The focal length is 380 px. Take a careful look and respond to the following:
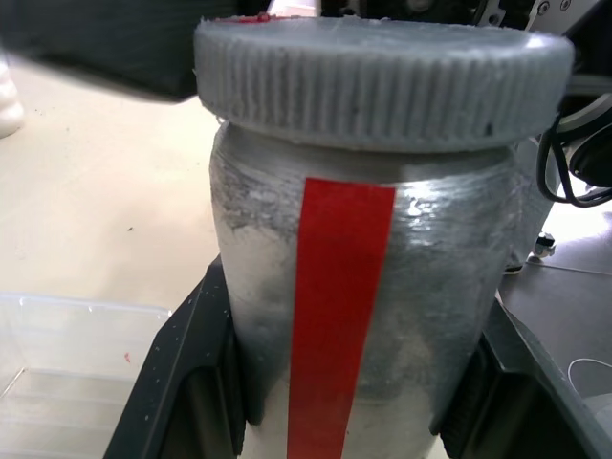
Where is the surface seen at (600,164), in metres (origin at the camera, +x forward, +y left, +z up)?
(0.261, -0.206, 0.046)

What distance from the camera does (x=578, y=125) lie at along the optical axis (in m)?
0.25

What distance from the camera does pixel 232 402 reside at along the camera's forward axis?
6.4 centimetres

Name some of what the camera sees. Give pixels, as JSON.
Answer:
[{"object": "jar", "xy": [363, 316]}]

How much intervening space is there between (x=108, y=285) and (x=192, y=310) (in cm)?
22.5

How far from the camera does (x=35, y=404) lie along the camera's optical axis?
186 mm

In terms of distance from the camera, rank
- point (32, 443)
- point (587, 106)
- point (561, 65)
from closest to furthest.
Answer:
point (561, 65), point (32, 443), point (587, 106)

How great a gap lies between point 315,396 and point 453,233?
1.31 inches

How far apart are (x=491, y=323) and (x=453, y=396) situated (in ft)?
0.05

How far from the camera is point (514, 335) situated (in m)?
0.06

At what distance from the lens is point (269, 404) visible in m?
0.07

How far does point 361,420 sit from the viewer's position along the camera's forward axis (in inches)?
2.41

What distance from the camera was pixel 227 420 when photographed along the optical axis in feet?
0.21

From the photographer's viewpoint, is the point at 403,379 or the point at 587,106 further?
the point at 587,106

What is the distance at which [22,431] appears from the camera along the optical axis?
0.575 feet

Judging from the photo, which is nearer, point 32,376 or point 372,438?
point 372,438

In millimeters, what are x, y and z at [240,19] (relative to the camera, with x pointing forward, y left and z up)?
(62, 11, 35)
